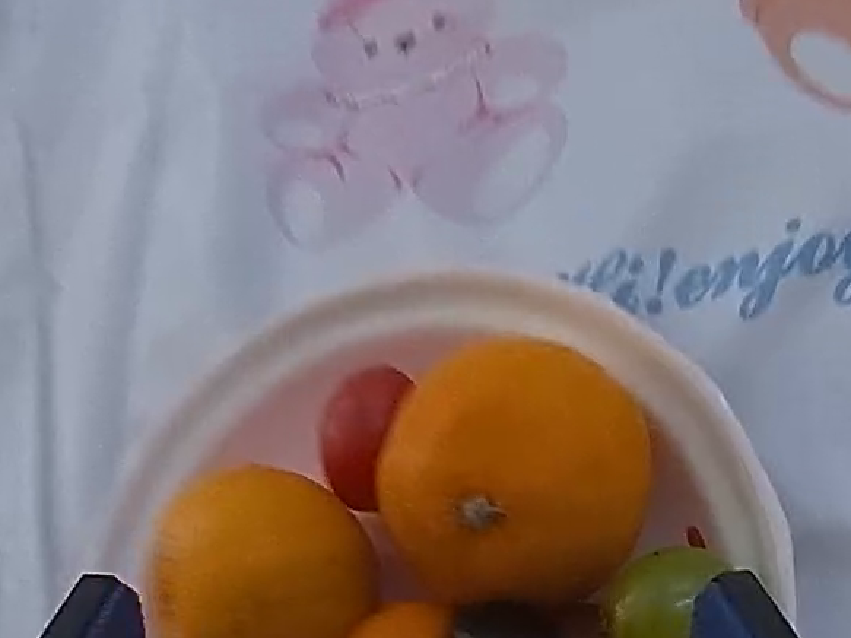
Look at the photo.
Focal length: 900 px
1. Sorting the green fruit at (651, 603) and the orange at (513, 459) by pixel row counted from the top, smallest first, which ends up first in the list: the green fruit at (651, 603) or the orange at (513, 459)?
the orange
2. After swapping the green fruit at (651, 603) with the orange at (513, 459), is the green fruit at (651, 603) on the right or left side of the orange at (513, 459), as seen by the camera?
left
3. In the camera image, which way should you not move to go from the orange at (513, 459) toward the green fruit at (651, 603), left or right?
left
